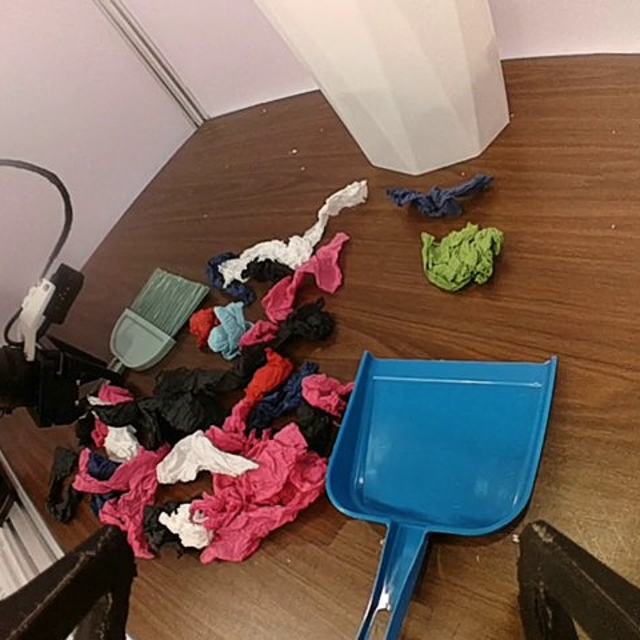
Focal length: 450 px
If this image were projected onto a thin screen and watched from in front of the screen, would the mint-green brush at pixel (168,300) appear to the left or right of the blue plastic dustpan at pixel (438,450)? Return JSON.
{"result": "left"}
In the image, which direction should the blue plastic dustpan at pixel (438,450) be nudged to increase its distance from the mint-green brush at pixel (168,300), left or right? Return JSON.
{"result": "right"}
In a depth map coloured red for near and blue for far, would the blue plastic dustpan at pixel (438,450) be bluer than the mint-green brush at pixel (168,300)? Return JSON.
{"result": "no"}
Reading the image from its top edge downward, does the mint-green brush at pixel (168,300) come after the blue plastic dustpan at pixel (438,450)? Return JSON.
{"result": "no"}
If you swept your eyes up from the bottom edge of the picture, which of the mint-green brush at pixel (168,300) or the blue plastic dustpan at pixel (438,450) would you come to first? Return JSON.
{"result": "the blue plastic dustpan"}
